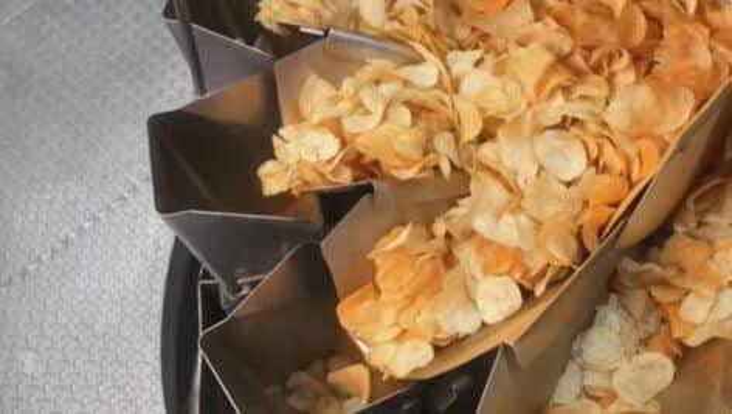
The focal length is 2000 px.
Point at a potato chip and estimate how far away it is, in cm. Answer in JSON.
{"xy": [650, 109], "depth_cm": 122.7}
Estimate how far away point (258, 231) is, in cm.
126.4
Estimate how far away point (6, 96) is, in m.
1.707
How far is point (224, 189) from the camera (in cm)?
132.5
